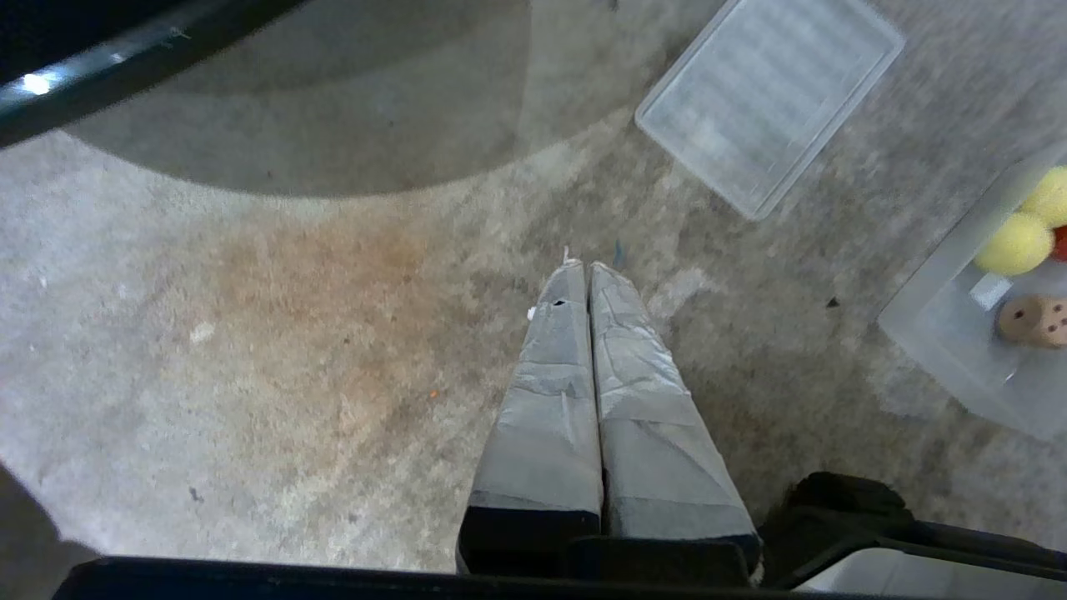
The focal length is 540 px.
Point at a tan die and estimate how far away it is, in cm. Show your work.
Pixel: (1033, 321)
Endpoints: (1031, 294), (1031, 345)
Apparent size = 345 - 294 = 51 px
Actual size: about 5.4 cm
Distance from the camera = focal length * actual size / apparent size = 540 * 5.4 / 51 = 57.2 cm
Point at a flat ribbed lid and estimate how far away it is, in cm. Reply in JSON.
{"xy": [772, 101], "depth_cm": 60.0}
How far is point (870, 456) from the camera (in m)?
0.596
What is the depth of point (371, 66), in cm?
58.9
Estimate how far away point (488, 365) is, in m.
0.585
